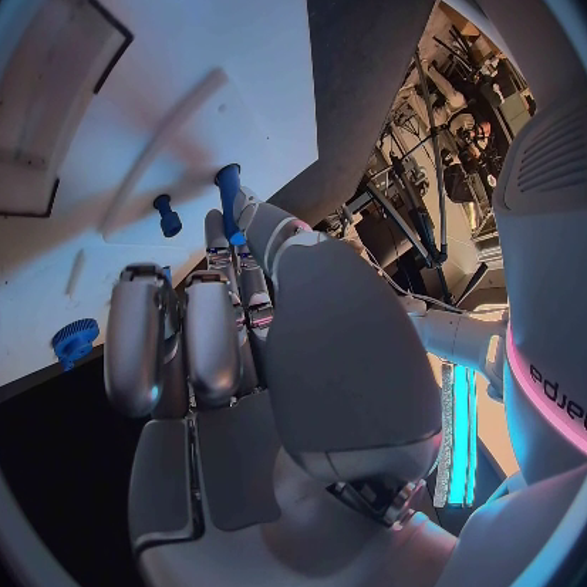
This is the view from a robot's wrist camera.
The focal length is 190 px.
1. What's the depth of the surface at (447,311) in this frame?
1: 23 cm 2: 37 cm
2
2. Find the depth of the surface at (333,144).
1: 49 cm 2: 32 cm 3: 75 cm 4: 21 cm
4
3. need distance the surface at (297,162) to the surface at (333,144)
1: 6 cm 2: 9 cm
1
